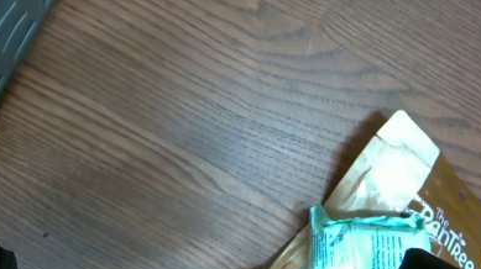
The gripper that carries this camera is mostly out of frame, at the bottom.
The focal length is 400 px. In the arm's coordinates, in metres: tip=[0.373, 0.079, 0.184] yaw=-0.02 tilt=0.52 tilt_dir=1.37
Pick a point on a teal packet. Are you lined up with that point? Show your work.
Teal packet: at (359, 246)
Where the gripper would land: (174, 185)
Error right in the picture: about 0.115 m
Error up in the picture: about -0.034 m
Picture right, in the arm's axes = (cos(yaw), sin(yaw)) = (cos(-0.02), sin(-0.02)) = (1.000, -0.020)
Picture up, in the arm's axes = (-sin(yaw), cos(yaw)) = (0.020, 1.000)
Move = error right * picture right + error up * picture up = 0.115 * (1.000, -0.020) + (-0.034) * (0.020, 1.000) = (0.114, -0.036) m
Target = tip + move = (0.373, 0.079) + (0.114, -0.036) = (0.487, 0.043) m
Length of the move = sqrt(0.114^2 + (-0.036)^2) = 0.120 m
Lined up (within 0.02 m)? 0.120 >= 0.02, so no
